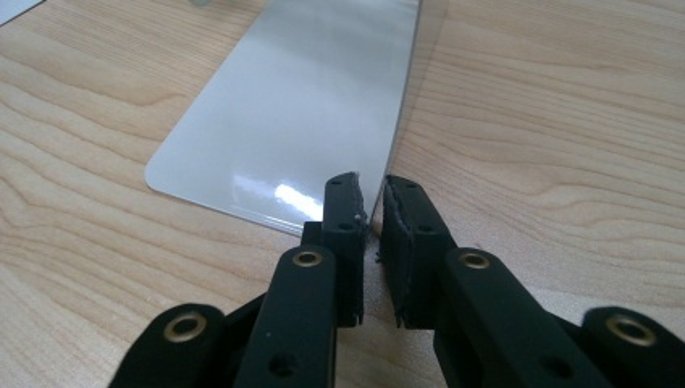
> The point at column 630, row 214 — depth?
113 mm.
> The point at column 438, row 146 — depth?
130 mm.
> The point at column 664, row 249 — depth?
107 mm.
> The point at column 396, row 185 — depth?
95 mm.
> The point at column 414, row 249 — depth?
73 mm.
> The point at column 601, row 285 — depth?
102 mm.
